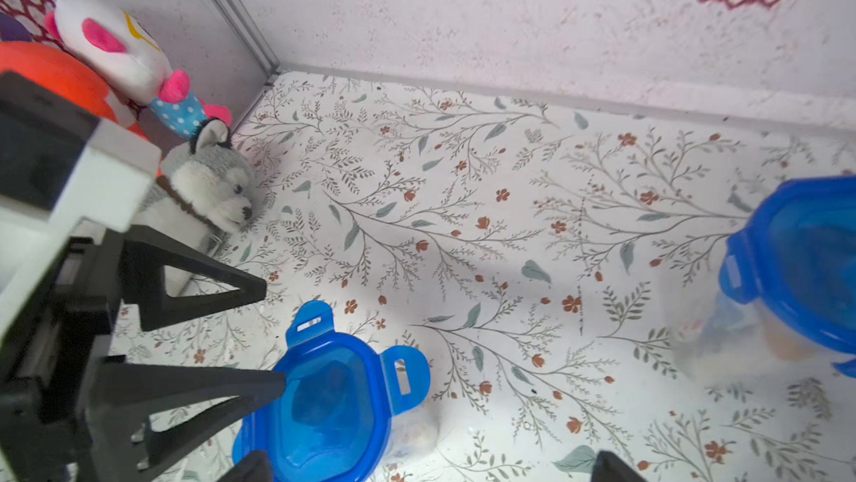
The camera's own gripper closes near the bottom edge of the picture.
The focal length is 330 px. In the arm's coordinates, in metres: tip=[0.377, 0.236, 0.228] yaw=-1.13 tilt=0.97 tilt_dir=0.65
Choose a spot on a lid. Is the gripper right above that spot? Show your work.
Lid: pixel (818, 254)
Where the gripper would land: (508, 468)
Gap right in the image ≈ 0.176 m
Gap up in the image ≈ 0.091 m
Image right, in the arm's axes = (cos(yaw), sin(yaw)) = (cos(-1.13), sin(-1.13)) = (0.427, -0.904)
Image up, in the arm's axes = (-sin(yaw), cos(yaw)) = (0.904, 0.427)
Move = gap right * image right + gap up * image up = 0.176 * (0.427, -0.904) + 0.091 * (0.904, 0.427) = (0.157, -0.120) m
Goal = tip + move = (0.377, 0.236) + (0.157, -0.120) = (0.534, 0.116) m
Distance to move = sqrt(0.157^2 + (-0.120)^2) = 0.198 m
Lined up (within 0.02 m)? 0.198 >= 0.02, so no
